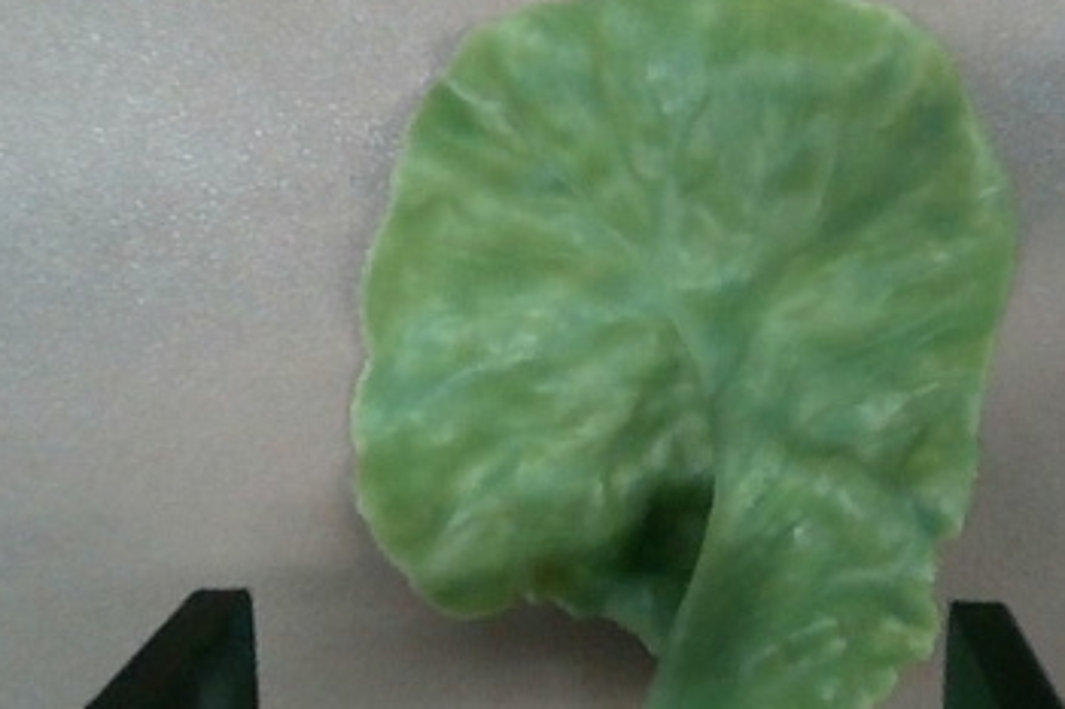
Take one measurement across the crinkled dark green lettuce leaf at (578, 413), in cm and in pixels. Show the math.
Physical size ≈ 10.2 cm
Endpoints: (364, 375), (972, 484)
Apparent size = √((972 − 364)² + (484 − 375)²) = 618 px
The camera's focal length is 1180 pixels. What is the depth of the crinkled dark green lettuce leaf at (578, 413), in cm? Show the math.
Depth = focal length × physical size / apparent size = 1180 × 10.2 / 618 = 19.5 cm
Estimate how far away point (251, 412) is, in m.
0.196
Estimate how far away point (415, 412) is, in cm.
19.2
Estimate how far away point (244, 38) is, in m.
0.193
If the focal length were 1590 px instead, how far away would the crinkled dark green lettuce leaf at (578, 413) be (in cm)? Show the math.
Depth = focal length × physical size / apparent size = 1590 × 10.2 / 618 = 26.2 cm
